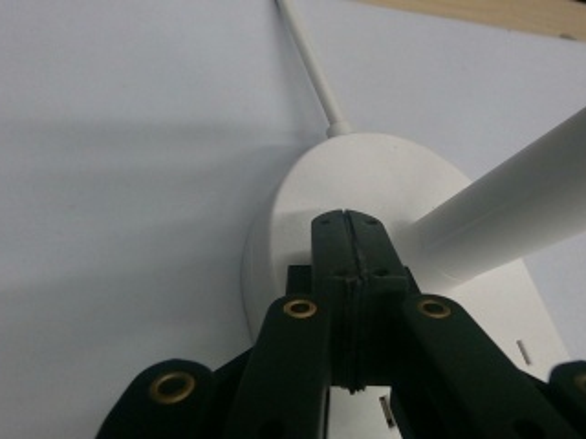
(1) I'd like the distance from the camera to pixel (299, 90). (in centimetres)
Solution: approximately 18.2 centimetres
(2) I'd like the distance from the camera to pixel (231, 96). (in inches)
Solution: approximately 6.5 inches
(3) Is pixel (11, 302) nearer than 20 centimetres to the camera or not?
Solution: yes
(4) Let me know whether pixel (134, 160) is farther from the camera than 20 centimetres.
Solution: no
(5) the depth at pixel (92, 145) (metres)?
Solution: approximately 0.135 metres
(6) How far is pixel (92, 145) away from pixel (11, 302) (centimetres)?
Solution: approximately 5.5 centimetres
